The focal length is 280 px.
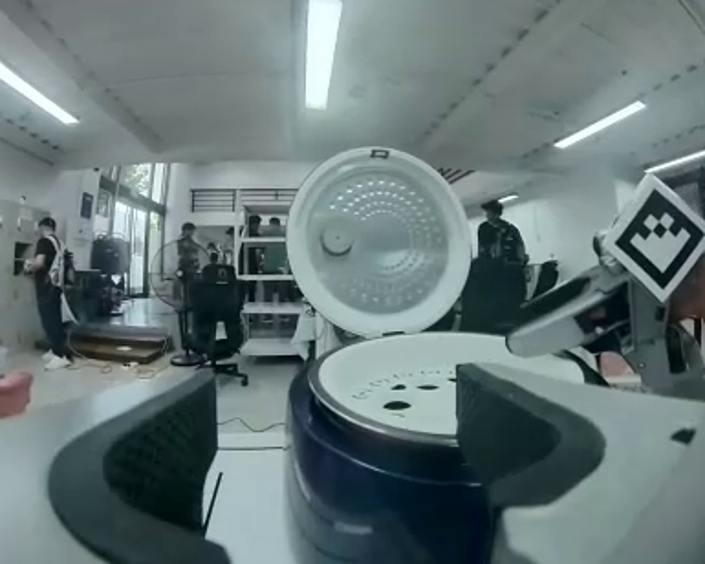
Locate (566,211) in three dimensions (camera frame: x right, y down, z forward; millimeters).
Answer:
(3930, -1152, 4219)

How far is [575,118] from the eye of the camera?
264.1cm

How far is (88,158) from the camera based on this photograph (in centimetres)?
270.0

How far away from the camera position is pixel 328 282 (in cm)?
36.5

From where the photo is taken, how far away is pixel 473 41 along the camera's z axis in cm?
164.2

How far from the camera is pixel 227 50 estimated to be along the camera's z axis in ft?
5.178

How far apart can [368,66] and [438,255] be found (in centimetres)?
247.4

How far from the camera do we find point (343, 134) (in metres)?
3.309

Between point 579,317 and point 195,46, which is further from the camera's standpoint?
point 195,46

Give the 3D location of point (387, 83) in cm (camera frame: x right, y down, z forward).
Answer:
(36.1, -193.1, 225.9)

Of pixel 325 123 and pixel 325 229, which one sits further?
pixel 325 123

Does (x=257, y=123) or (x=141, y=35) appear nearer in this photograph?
(x=141, y=35)

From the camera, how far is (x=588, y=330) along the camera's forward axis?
0.653ft

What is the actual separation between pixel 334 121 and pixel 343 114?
0.187 m

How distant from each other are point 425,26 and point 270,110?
1776mm

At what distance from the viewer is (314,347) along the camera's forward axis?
8.067 ft

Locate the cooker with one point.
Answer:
[383, 506]

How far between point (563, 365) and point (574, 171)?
5.704 m
